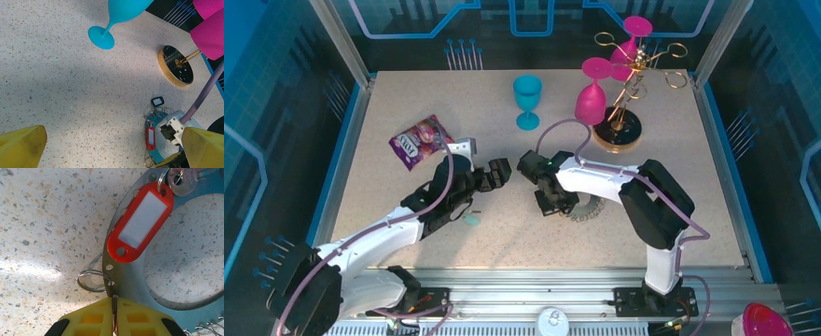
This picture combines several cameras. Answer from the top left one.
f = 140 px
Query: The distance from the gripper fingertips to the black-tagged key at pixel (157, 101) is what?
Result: About 28.6 centimetres.
